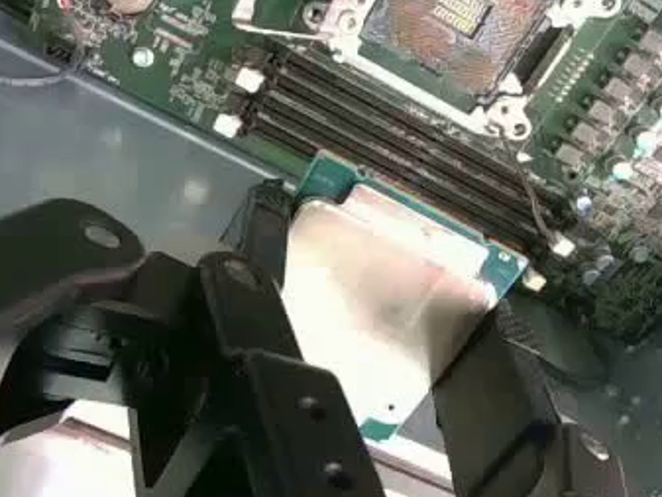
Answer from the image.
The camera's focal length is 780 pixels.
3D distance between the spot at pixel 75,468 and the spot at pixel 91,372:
35 cm.
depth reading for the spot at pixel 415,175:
33 cm.
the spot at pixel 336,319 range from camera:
15 cm.
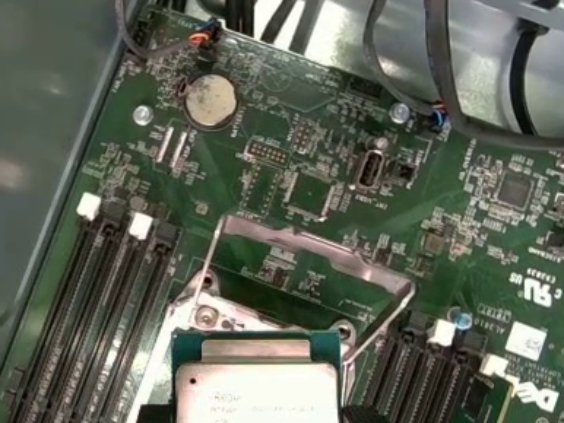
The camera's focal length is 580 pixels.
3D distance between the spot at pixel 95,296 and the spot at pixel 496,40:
19 cm.
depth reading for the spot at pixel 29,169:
18 cm.
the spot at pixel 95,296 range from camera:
22 cm.
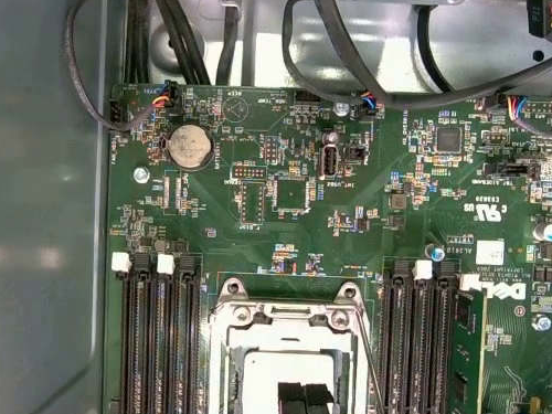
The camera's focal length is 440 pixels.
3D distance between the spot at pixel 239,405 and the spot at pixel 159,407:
4 cm.
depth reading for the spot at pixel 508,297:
21 cm.
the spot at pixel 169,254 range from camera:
21 cm.
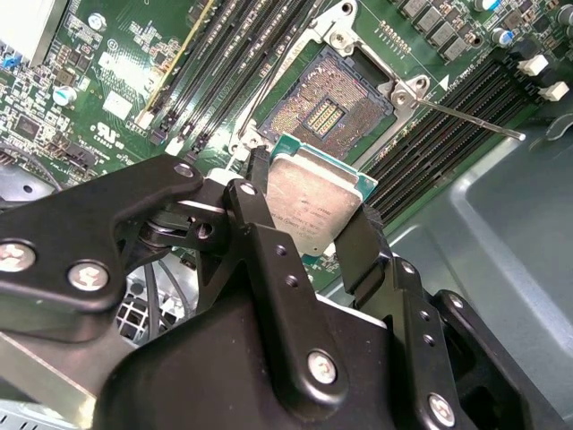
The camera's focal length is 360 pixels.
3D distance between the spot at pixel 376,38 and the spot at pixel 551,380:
17 cm.
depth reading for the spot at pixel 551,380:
13 cm.
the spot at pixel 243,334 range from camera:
7 cm.
